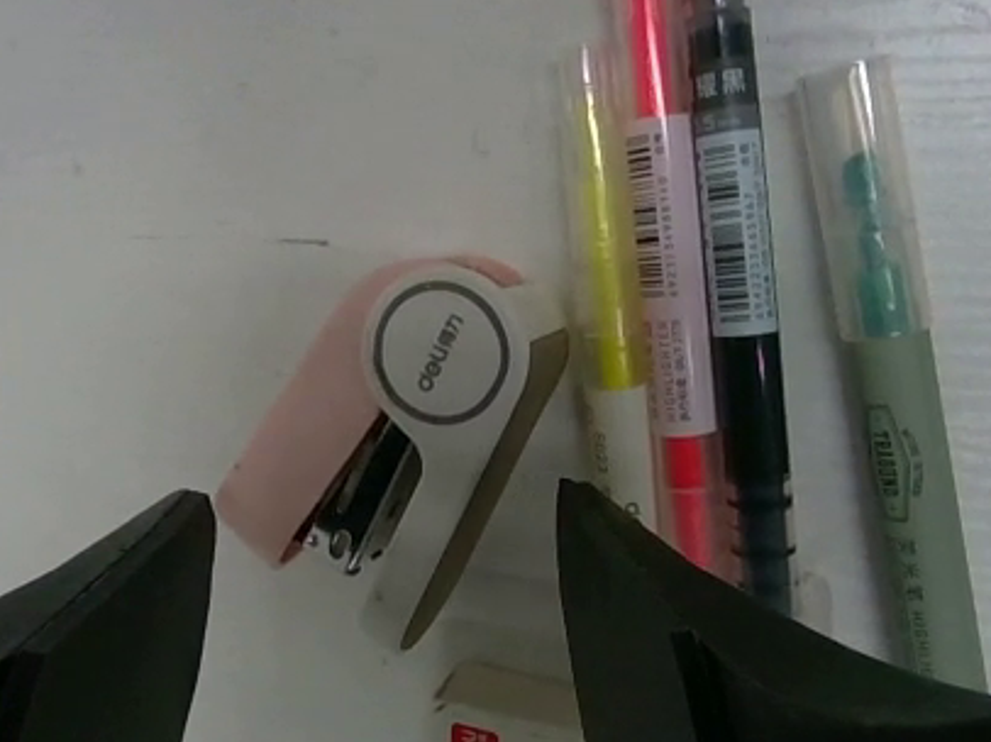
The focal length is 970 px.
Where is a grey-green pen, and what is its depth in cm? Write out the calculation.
Pixel: (906, 425)
Opposite edges: (859, 385), (936, 372)
Size in pixels = sqrt((936 - 859)**2 + (385 - 372)**2) = 78 px
Physical size ~ 1.0 cm
Distance = focal length * physical size / size in pixels = 970 * 1.0 / 78 = 12.4 cm
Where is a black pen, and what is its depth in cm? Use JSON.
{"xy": [738, 279], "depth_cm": 14.1}
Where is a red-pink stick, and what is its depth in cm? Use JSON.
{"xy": [655, 133], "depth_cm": 14.2}
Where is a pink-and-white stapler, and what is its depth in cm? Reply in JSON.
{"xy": [408, 430], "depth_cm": 14.3}
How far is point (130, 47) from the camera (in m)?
0.18
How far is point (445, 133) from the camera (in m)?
0.16
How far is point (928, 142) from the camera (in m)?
0.14
